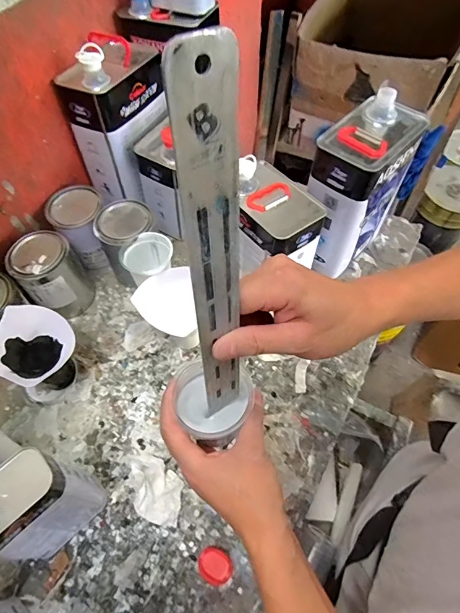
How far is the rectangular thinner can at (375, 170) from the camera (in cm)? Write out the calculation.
Endpoints: (391, 88), (313, 268)
True size ≈ 34.6 cm
Size in the image = √((391 - 313)² + (268 - 88)²) = 196 px
Focal length ≈ 380 px
Distance = focal length · true size / size in the image = 380 · 34.6 / 196 = 67.1 cm
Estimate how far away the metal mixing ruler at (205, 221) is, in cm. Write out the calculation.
Endpoints: (205, 29), (210, 416)
True size ≈ 23.3 cm
Size in the image = √((210 - 205)² + (416 - 29)²) = 387 px
Distance = focal length · true size / size in the image = 380 · 23.3 / 387 = 22.9 cm
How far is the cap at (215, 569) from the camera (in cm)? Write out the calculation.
Endpoints: (215, 546), (215, 587)
True size ≈ 5.3 cm
Size in the image = 587 - 546 = 41 px
Distance = focal length · true size / size in the image = 380 · 5.3 / 41 = 49.1 cm
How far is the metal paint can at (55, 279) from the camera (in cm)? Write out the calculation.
Endpoints: (19, 238), (83, 313)
True size ≈ 17.8 cm
Size in the image = √((83 - 19)² + (313 - 238)²) = 99 px
Distance = focal length · true size / size in the image = 380 · 17.8 / 99 = 68.3 cm
